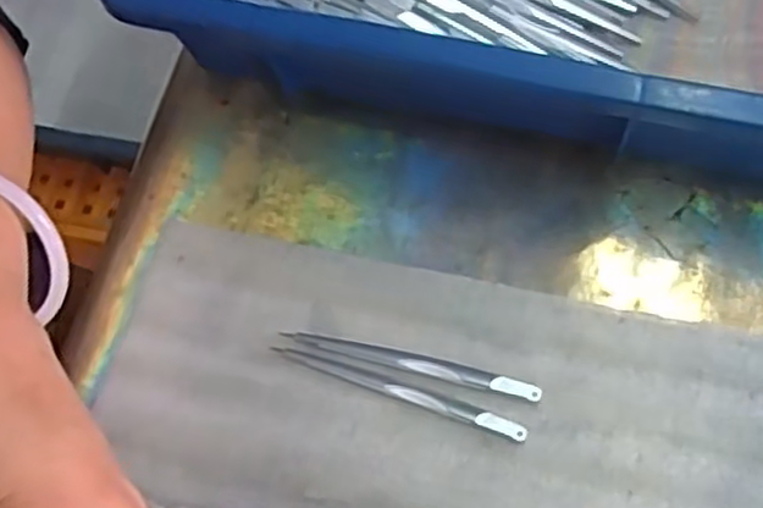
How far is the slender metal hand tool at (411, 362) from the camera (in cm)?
32.7
